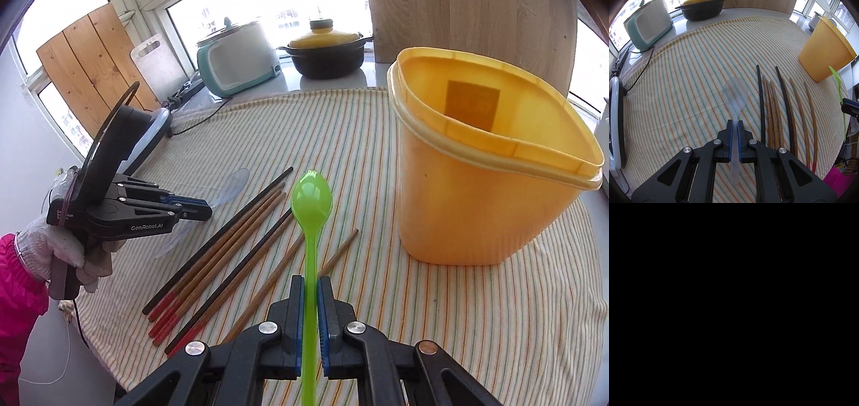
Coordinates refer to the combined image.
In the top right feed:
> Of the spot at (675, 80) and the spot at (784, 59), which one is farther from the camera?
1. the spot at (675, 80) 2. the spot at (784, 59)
2. the spot at (784, 59)
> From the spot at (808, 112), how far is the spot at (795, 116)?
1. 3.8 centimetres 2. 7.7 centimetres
1. 3.8 centimetres
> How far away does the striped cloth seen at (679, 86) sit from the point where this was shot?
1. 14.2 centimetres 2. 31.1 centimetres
1. 14.2 centimetres
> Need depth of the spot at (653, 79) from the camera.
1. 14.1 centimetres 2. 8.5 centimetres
1. 14.1 centimetres
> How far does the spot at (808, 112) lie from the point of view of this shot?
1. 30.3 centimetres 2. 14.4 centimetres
2. 14.4 centimetres
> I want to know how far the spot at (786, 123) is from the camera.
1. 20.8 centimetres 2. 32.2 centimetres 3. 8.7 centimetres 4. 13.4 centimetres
4. 13.4 centimetres
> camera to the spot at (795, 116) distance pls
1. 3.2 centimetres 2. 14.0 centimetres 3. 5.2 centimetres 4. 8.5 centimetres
2. 14.0 centimetres
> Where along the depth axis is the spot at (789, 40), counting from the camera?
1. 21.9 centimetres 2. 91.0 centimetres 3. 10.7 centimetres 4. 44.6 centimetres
1. 21.9 centimetres
